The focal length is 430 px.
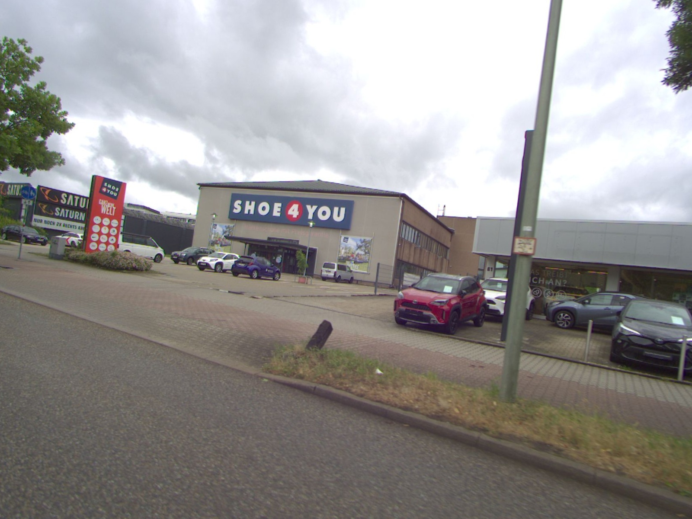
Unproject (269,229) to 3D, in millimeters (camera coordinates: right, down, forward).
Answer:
(-9641, -3624, 54566)

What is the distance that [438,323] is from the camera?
37.0ft

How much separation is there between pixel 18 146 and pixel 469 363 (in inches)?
702

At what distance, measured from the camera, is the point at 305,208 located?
52.2 metres

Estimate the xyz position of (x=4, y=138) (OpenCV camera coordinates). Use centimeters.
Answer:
(-1150, -392, 1481)

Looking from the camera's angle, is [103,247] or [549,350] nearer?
[549,350]

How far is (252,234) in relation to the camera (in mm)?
55676

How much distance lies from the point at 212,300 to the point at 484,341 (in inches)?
314

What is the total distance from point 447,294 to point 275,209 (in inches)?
1747

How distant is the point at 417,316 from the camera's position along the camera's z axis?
37.5ft

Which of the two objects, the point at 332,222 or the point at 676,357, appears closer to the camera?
the point at 676,357

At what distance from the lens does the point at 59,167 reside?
17873 millimetres

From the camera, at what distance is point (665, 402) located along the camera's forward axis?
6.67 metres

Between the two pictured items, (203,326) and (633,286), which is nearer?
(203,326)

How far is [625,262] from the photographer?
15143mm

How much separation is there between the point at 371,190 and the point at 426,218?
9.41 meters

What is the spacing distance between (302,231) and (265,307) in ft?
131

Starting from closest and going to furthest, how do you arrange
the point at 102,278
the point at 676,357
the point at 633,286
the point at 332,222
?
the point at 676,357
the point at 102,278
the point at 633,286
the point at 332,222

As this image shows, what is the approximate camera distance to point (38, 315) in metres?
7.88

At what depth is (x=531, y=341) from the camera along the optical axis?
11.8 meters

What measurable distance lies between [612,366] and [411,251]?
139ft

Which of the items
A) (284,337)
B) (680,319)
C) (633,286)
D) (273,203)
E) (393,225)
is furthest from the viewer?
(273,203)

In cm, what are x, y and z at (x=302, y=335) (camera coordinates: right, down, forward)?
(-89, 153, 887)
